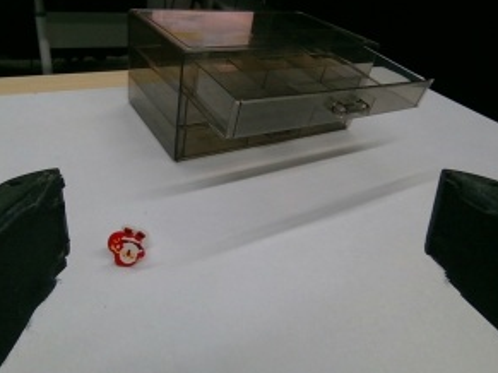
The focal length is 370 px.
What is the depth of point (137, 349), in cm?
20.0
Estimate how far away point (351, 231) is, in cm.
30.7
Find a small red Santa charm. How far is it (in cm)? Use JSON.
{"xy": [125, 243], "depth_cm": 24.0}
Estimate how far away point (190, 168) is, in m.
0.343
